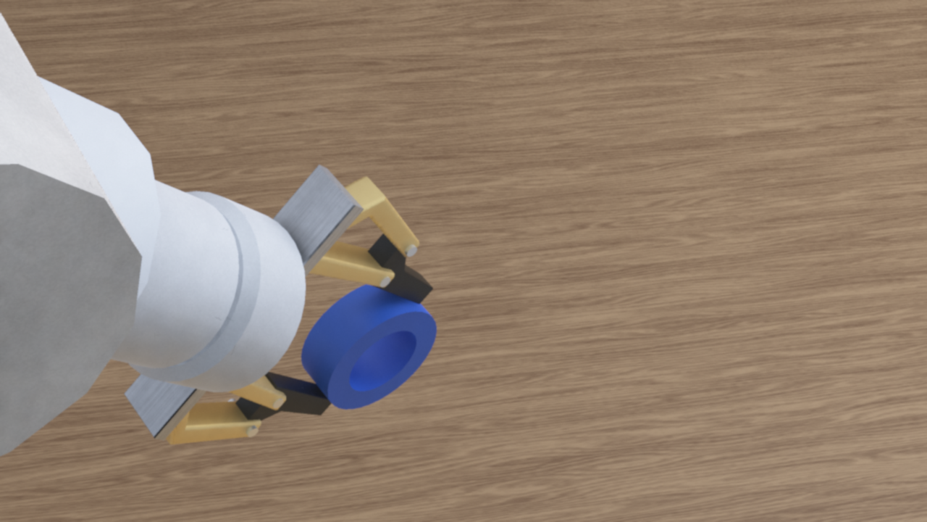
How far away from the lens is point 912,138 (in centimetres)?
206.1

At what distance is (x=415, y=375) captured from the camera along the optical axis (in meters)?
1.72

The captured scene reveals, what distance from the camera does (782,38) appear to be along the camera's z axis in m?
2.19

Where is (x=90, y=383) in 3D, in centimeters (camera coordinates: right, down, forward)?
(-9.2, 3.0, 32.7)

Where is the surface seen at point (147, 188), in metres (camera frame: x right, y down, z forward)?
(-0.085, -0.019, 0.354)

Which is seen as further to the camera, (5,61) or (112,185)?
(112,185)

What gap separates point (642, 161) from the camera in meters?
1.99

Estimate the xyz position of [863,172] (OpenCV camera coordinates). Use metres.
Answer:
(0.608, -0.135, 2.009)

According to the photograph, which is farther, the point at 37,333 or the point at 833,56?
the point at 833,56

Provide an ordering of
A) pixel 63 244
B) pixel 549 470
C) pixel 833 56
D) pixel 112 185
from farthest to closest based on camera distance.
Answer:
pixel 833 56 → pixel 549 470 → pixel 112 185 → pixel 63 244

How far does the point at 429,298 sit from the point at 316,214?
1.36 meters

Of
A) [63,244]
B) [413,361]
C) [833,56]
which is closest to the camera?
[63,244]

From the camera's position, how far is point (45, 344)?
1.007 ft

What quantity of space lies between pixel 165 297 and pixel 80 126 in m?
0.06

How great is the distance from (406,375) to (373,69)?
1574 millimetres

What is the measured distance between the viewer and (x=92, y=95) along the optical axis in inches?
78.41

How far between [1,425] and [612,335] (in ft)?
4.92

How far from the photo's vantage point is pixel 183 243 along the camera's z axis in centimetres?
38.4

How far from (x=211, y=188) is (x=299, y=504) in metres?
0.52

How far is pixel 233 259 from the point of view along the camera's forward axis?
40.5 cm

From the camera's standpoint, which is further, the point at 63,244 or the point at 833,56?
the point at 833,56

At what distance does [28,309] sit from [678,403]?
149.1cm

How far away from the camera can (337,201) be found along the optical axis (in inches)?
17.25
